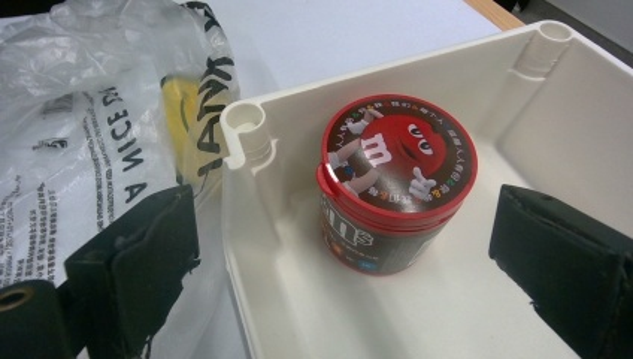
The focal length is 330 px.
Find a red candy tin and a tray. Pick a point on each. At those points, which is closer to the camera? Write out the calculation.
Red candy tin: pixel (396, 171), depth: about 12.5 cm
Tray: pixel (533, 87), depth: about 19.2 cm
Compare the depths: 12.5 < 19.2
Closer: red candy tin
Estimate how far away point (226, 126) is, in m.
0.134
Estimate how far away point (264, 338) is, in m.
0.157
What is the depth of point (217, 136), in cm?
18.0
